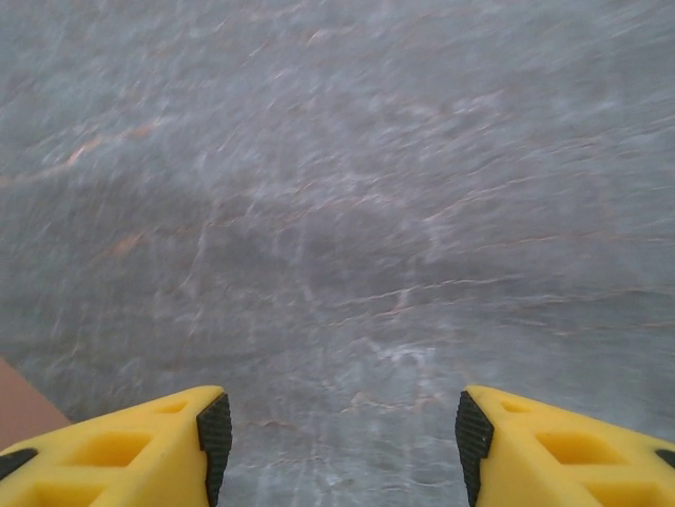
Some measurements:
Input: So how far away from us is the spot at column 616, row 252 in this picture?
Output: It's about 0.198 m away.
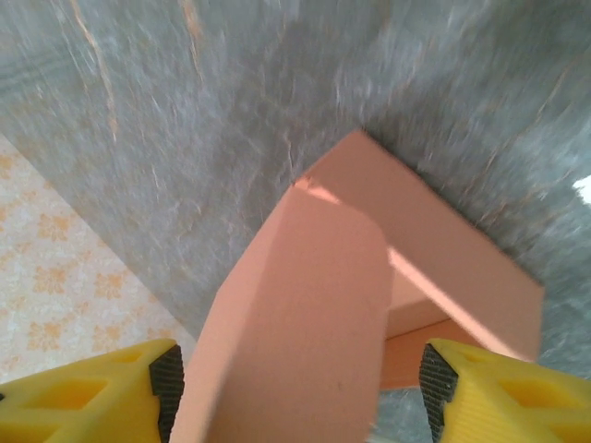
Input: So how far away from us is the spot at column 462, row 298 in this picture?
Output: It's about 0.122 m away.
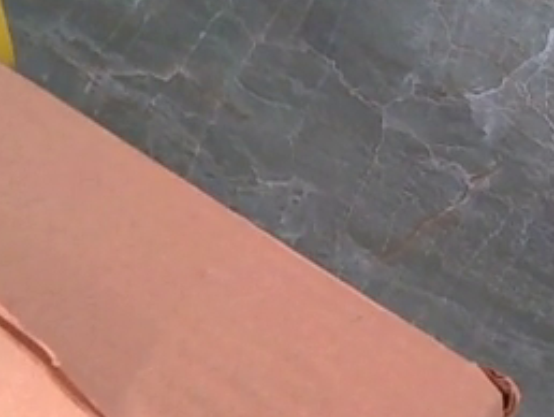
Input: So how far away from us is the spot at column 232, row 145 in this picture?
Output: It's about 0.231 m away.
